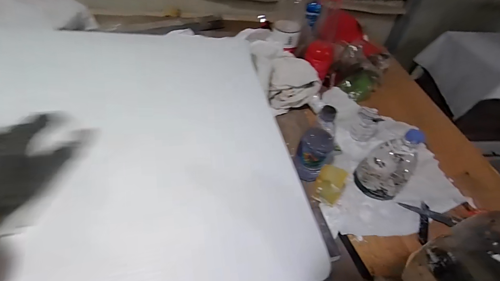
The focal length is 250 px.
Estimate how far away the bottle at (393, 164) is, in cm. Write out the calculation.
Endpoints: (421, 130), (364, 193)
Physical size ~ 18.6 cm
Apparent size = sqrt((421 - 364)**2 + (193 - 130)**2) = 85 px
Depth = focal length * physical size / apparent size = 250 * 18.6 / 85 = 54.7 cm
